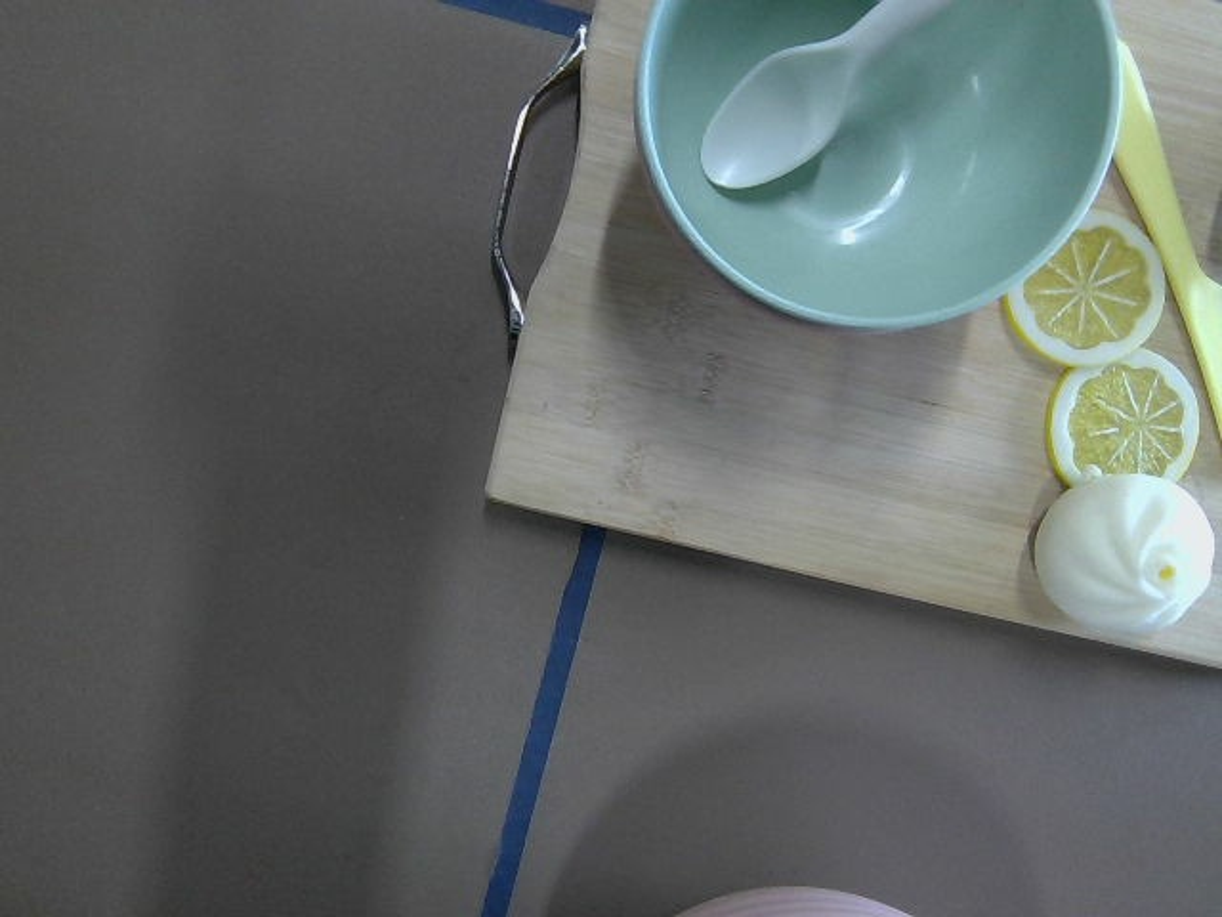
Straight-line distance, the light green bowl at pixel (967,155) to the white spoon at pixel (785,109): 62 millimetres.
